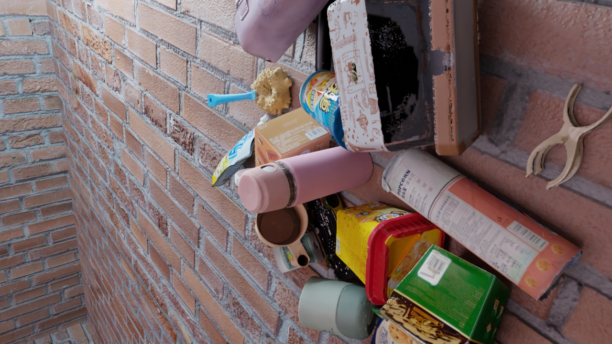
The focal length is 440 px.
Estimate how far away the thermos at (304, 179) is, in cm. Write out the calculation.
Edges: (239, 197), (371, 158)
Physical size across the line of sight ≈ 19.3 cm
Size in pixels = √((371 − 239)² + (197 − 158)²) = 138 px
Depth = focal length × physical size / size in pixels = 440 × 19.3 / 138 = 61.5 cm
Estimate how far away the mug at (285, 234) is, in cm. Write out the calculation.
Edges: (278, 209), (291, 270)
Physical size across the line of sight ≈ 10.5 cm
Size in pixels = √((291 − 278)² + (270 − 209)²) = 62 px
Depth = focal length × physical size / size in pixels = 440 × 10.5 / 62 = 74.5 cm
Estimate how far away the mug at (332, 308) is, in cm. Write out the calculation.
Edges: (299, 300), (375, 317)
Physical size across the line of sight ≈ 12.4 cm
Size in pixels = √((375 − 299)² + (317 − 300)²) = 78 px
Depth = focal length × physical size / size in pixels = 440 × 12.4 / 78 = 69.9 cm
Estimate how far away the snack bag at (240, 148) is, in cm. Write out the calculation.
Edges: (271, 118), (212, 182)
Physical size across the line of sight ≈ 16.5 cm
Size in pixels = √((271 − 212)² + (182 − 118)²) = 87 px
Depth = focal length × physical size / size in pixels = 440 × 16.5 / 87 = 83.4 cm
